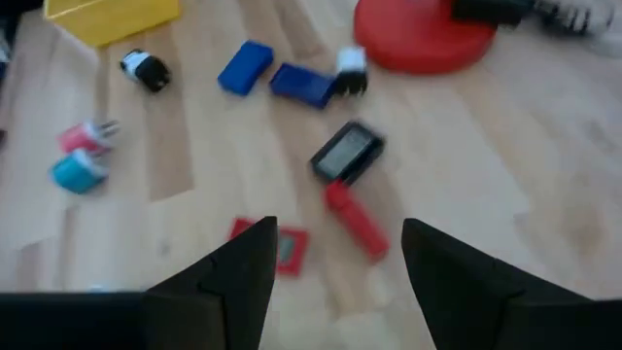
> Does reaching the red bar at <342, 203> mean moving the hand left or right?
right
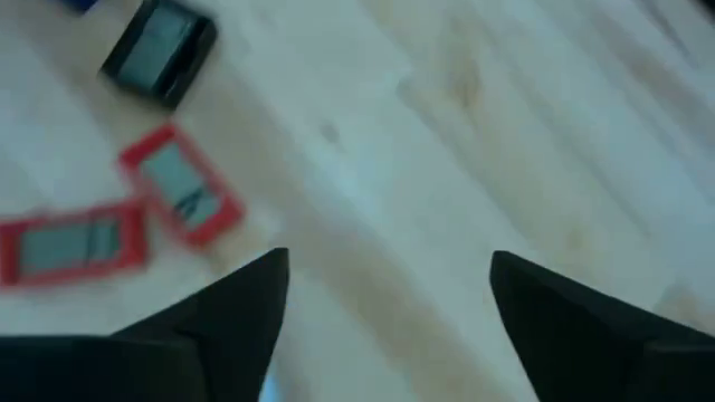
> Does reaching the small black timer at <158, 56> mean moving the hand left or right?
left
